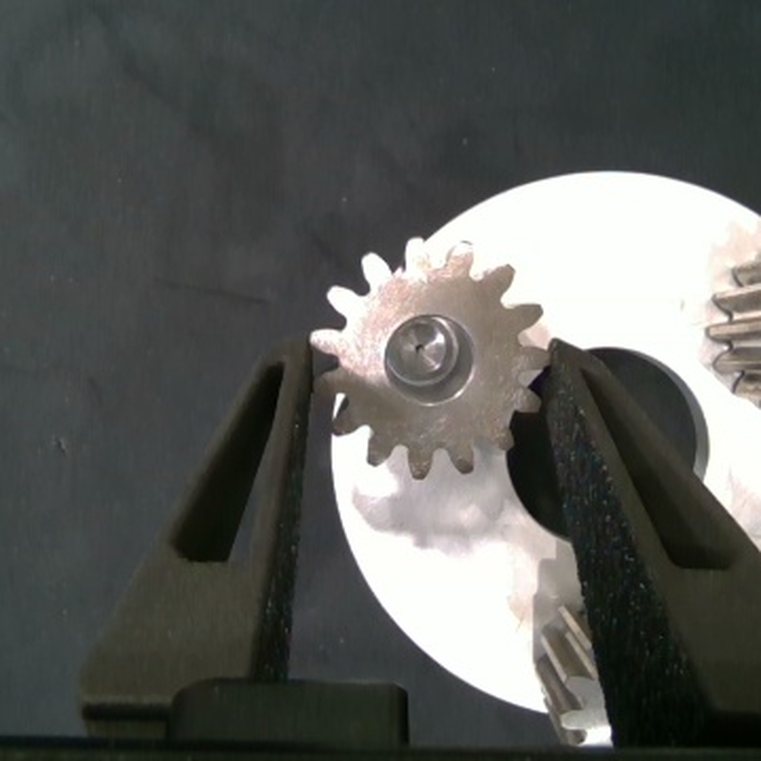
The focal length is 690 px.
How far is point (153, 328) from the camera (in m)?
0.181
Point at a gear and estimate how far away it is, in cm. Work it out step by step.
Position in the image: (434, 358)
Edge pixels: (413, 239), (443, 447)
Span in the image = √((443 − 413)² + (447 − 239)²) = 210 px
Real span ≈ 3.4 cm
Depth = focal length × real span / span in the image = 690 × 3.4 / 210 = 11.2 cm
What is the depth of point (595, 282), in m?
0.171
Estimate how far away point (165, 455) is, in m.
0.182
